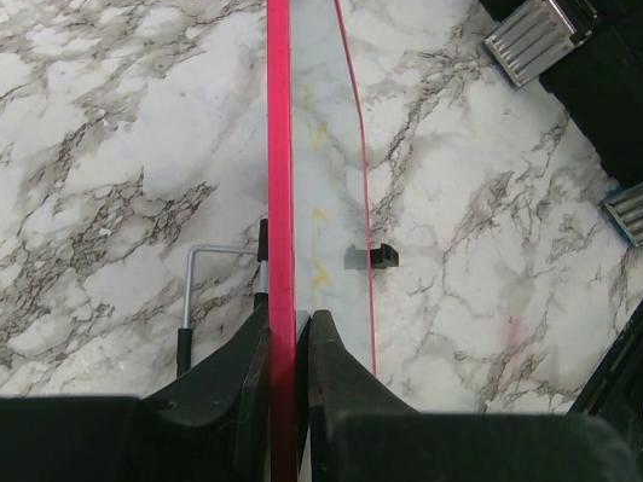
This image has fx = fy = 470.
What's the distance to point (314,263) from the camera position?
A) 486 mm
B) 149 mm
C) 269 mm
B) 149 mm

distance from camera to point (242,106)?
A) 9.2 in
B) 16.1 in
B) 16.1 in

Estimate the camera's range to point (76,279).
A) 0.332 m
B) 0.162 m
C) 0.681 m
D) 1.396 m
A) 0.332 m

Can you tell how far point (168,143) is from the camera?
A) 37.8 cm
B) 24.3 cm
A) 37.8 cm

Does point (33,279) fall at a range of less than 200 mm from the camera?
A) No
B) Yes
A) No

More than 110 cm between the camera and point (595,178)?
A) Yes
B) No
B) No

